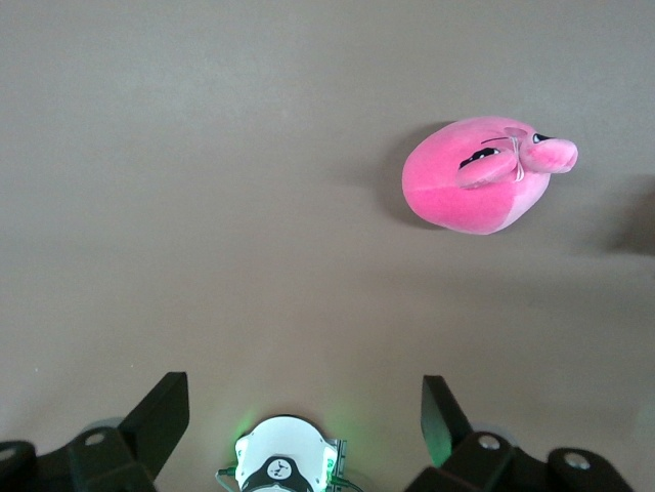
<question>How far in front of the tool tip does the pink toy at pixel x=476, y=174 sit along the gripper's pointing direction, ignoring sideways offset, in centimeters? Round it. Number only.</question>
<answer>24</answer>
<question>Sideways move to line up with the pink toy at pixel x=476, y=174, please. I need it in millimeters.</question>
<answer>154 to the right</answer>
